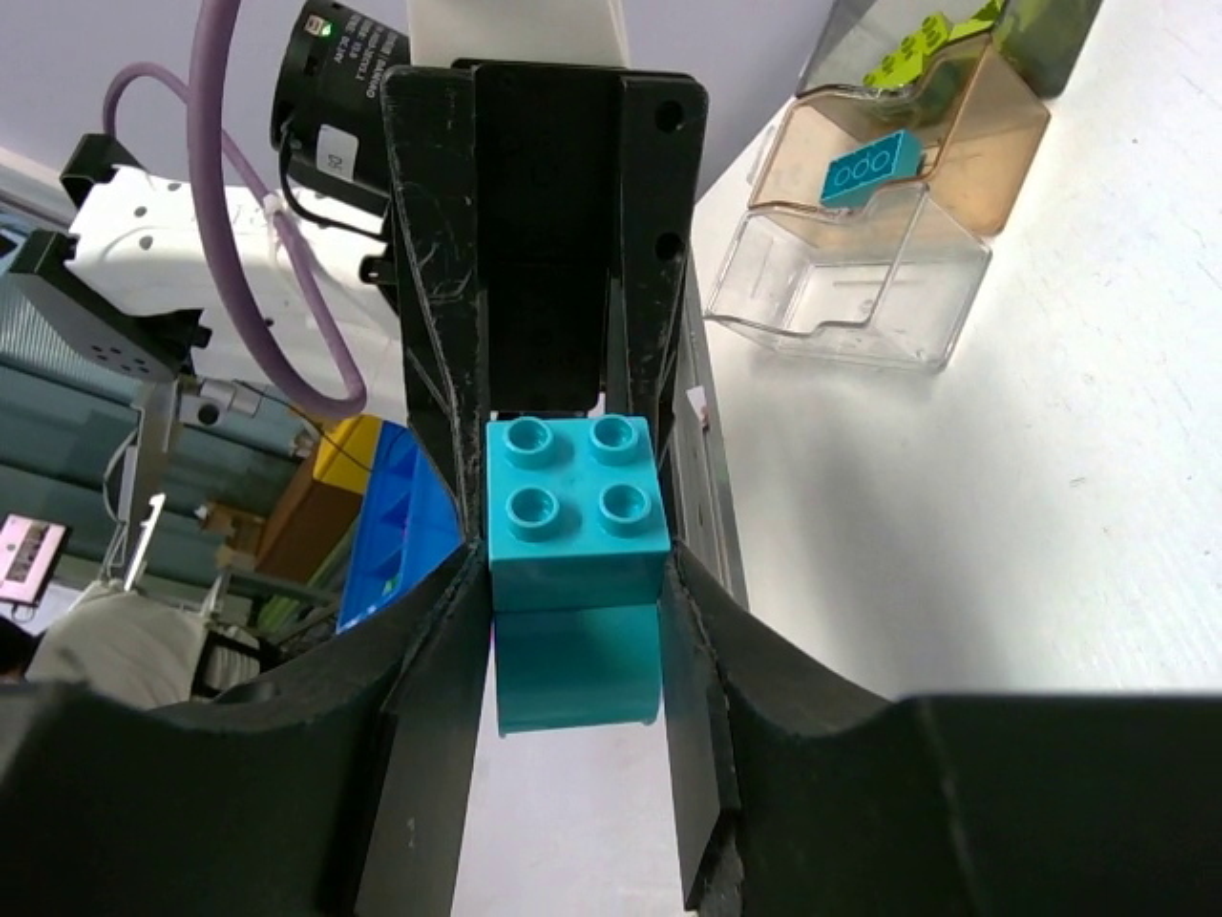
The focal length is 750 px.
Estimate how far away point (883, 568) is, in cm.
39.7
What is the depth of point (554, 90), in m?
0.19
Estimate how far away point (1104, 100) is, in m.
0.38
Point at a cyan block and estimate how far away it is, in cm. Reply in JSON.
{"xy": [579, 539], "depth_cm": 13.2}
